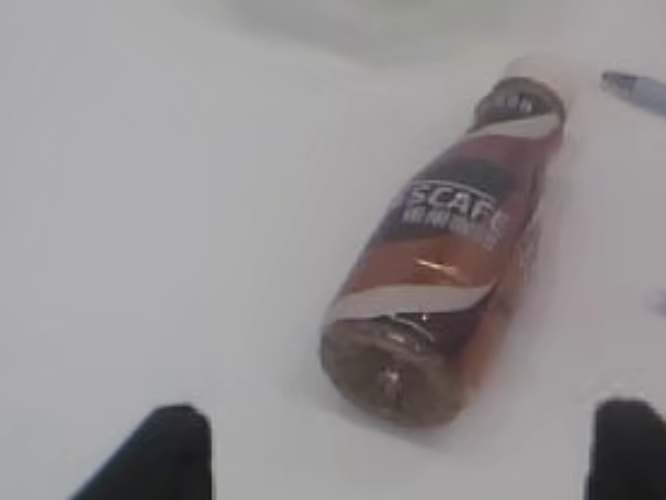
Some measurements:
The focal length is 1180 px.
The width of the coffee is 54 mm.
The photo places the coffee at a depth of 396 mm.
